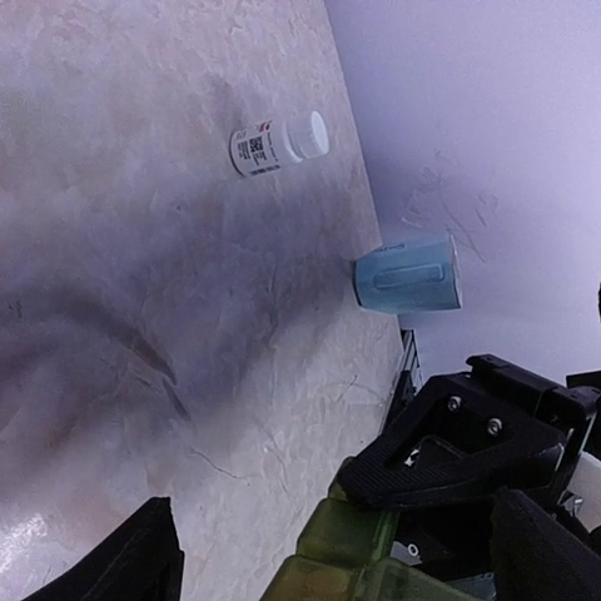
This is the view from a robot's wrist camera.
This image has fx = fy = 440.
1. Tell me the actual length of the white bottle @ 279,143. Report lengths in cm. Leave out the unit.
6.3
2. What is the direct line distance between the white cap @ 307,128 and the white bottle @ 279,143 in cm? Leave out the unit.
2.0
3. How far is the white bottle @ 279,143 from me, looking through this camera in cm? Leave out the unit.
26.1
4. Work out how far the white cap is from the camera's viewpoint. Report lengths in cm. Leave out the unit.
25.5
